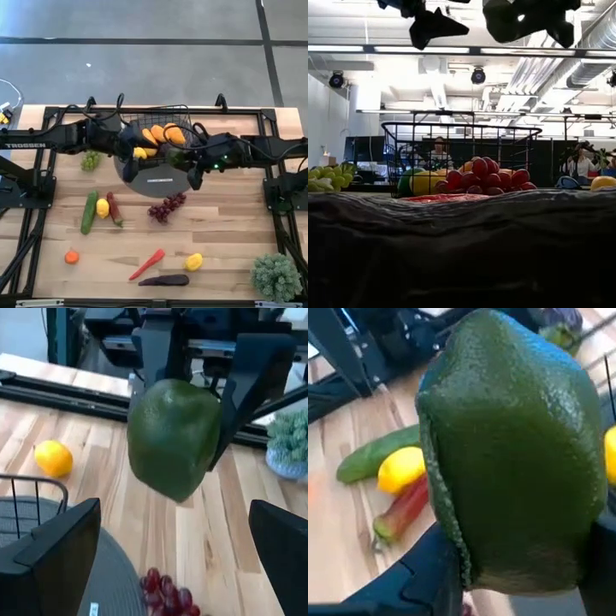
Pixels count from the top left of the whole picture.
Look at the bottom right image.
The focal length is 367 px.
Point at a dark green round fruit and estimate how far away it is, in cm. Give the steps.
Position in the image: (506, 455)
Endpoints: (425, 460), (603, 441)
Size in the image = sqrt((603 - 425)**2 + (460 - 441)**2) = 179 px
Real size ~ 3.9 cm
Distance from the camera = focal length * real size / size in the image = 367 * 3.9 / 179 = 8.0 cm
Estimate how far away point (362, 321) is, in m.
0.515
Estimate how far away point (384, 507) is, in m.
0.454
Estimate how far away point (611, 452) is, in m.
0.351
